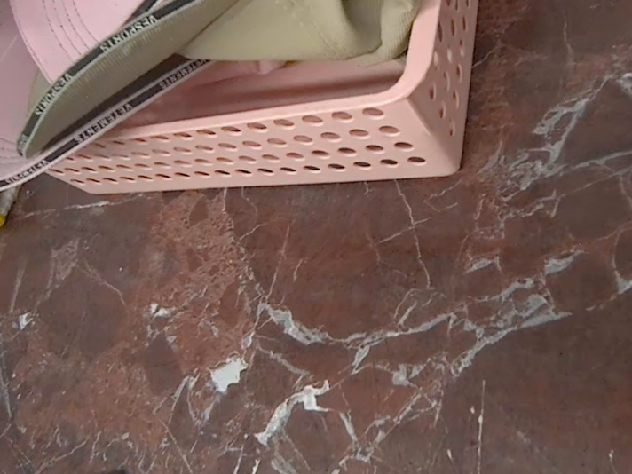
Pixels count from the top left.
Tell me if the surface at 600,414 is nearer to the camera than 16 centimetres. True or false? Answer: False
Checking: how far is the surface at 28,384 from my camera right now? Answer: 40.4 centimetres.
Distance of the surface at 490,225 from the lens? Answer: About 27.5 centimetres.
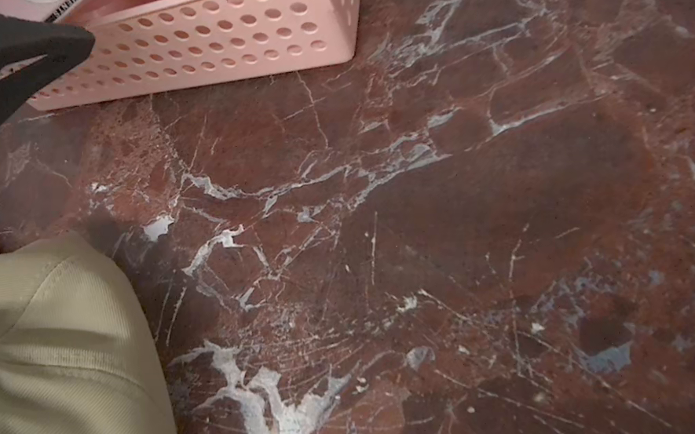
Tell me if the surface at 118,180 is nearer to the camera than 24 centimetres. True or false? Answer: False
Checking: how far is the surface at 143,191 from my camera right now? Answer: 32.8 centimetres.
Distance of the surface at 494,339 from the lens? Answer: About 24.1 centimetres.
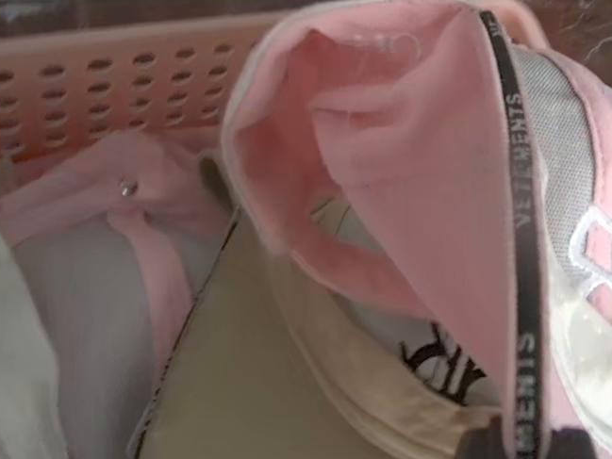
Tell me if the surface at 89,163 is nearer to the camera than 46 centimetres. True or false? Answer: True
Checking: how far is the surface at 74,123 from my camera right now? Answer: 29.7 centimetres.
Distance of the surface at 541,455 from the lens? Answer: About 8.1 centimetres.
